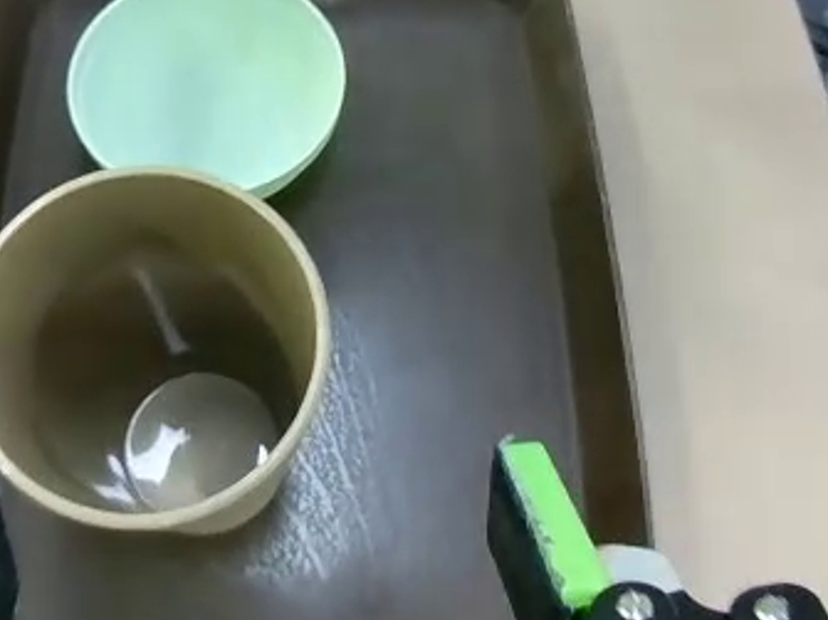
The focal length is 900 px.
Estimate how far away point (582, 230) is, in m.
0.382
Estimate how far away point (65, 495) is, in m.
0.211
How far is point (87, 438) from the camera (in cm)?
31.1
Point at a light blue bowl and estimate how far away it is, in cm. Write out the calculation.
Location: (208, 72)
Endpoints: (75, 49), (342, 101)
Span in pixels = √((342 - 75)² + (101 - 49)²) = 272 px
Actual span ≈ 11.5 cm
Depth = focal length × actual span / span in pixels = 900 × 11.5 / 272 = 38.1 cm
